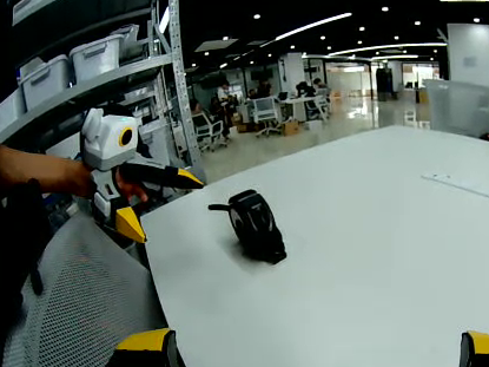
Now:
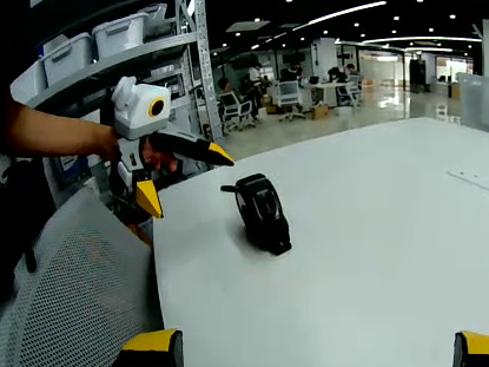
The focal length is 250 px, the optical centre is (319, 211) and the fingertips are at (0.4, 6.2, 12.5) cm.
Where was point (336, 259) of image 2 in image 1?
[330, 263]
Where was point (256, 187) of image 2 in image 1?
[249, 202]
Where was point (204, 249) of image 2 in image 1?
[201, 264]
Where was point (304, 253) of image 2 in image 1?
[299, 260]
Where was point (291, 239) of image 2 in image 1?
[286, 248]
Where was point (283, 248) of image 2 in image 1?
[279, 257]
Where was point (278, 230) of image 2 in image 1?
[273, 241]
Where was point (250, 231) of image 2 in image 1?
[245, 244]
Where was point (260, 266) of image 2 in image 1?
[258, 276]
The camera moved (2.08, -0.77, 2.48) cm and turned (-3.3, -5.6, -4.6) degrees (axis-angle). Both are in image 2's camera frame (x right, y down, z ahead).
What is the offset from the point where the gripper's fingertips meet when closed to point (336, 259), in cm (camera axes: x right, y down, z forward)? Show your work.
Match in image 1: (330, 263)
Lens distortion: small
Corrected for the turn = (330, 263) rotated by (3.3, 5.6, 4.6) degrees = (351, 250)
Parallax in x = 351 - 336 = 15 px
Pixels from centre = 351 - 319 = 32 px
Depth = (focal length * move right - pixels from centre * move ahead) / parallax = (250 * 2.08 - 32 * 2.48) / 15 = (520 - 79.36) / 15 = 440.64 / 15 = 29.4 cm
Right of the camera = (x - centre x) * depth / focal length = (336 - 319) * 29.4 / 250 = 2.0 cm
Down from the camera = (y - centre y) * depth / focal length = (259 - 211) * 29.4 / 250 = 5.6 cm
Offset = (right, down, depth) - fingertips = (2.0, 5.6, 29.4) - (0.4, 6.2, 12.5) = (1.6, -0.6, 16.9) cm
Would closing now pinch that exact spot? no
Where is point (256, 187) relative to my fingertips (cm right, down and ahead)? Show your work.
Match in image 1: (249, 202)
Lens distortion: small
Corrected for the turn = (249, 202) rotated by (3.3, 5.6, 4.6) degrees = (276, 183)
Parallax in x = 276 - 256 = 20 px
Pixels from centre = 276 - 319 = -43 px
Depth = (focal length * move right - pixels from centre * move ahead) / parallax = (250 * 2.08 - (-43) * 2.48) / 20 = (520 - (-106.64)) / 20 = 626.64 / 20 = 31.3 cm
Right of the camera ≈ -8.1 cm
Down from the camera ≈ -3.2 cm
Offset = (right, down, depth) - fingertips = (-8.1, -3.2, 31.3) - (0.4, 6.2, 12.5) = (-8.5, -9.4, 18.8) cm
Would closing now pinch that exact spot? no
